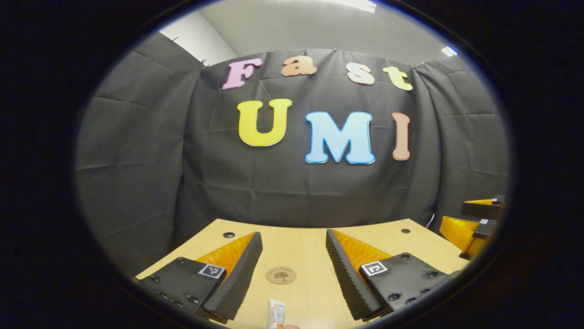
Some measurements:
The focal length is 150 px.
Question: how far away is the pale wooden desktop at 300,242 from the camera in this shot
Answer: The camera is 56.8 centimetres from the pale wooden desktop at 300,242.

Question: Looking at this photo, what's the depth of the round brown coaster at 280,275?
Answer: The round brown coaster at 280,275 sits about 33.2 centimetres away.

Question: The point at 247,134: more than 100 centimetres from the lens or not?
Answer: No

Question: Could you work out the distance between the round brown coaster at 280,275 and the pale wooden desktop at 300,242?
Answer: Around 24.7 centimetres, point to point.

